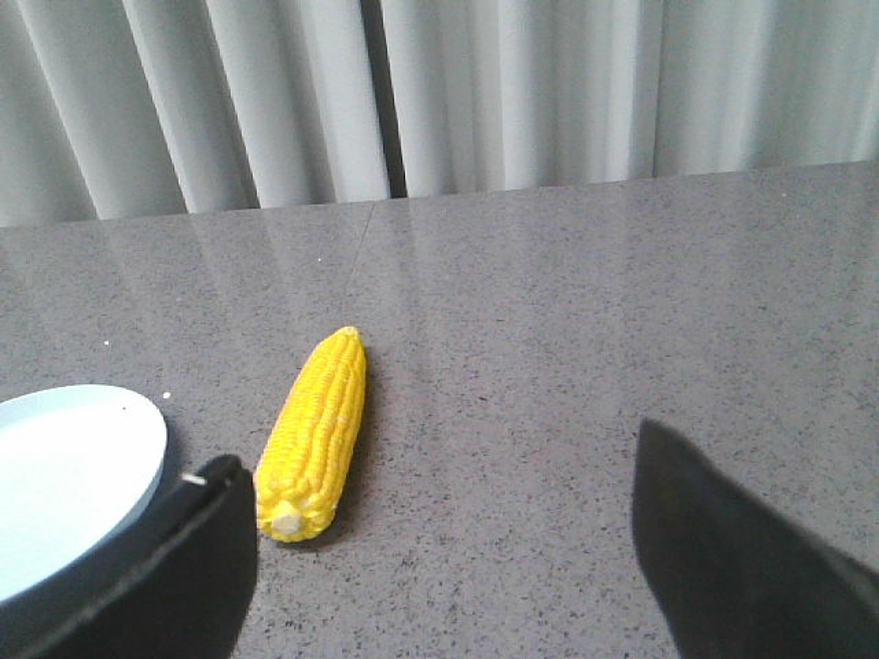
Which is farther out, the corn at 300,474 or the plate at 84,445?
=> The plate.
Teleop here, how wide is the corn at 300,474 so I can set the jaws?
=> 4.5 cm.
